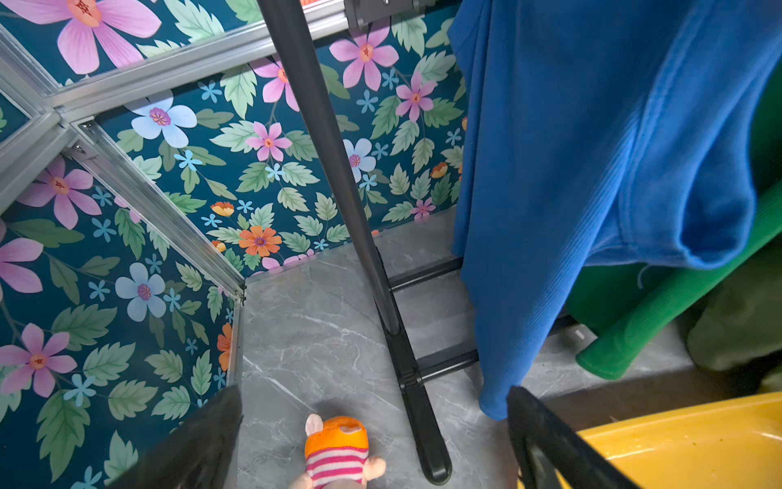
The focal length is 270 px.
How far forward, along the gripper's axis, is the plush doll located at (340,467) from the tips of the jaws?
To be level with the plush doll located at (340,467), the gripper must still advance 12.1 cm.
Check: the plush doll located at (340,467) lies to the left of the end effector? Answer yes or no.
yes
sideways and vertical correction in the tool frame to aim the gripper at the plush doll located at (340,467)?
The in-plane displacement from the gripper axis to the plush doll located at (340,467) amounts to 4.5 cm left and 28.7 cm down.
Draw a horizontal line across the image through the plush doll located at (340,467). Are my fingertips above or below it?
The fingertips appear above the plush doll located at (340,467) in the image.
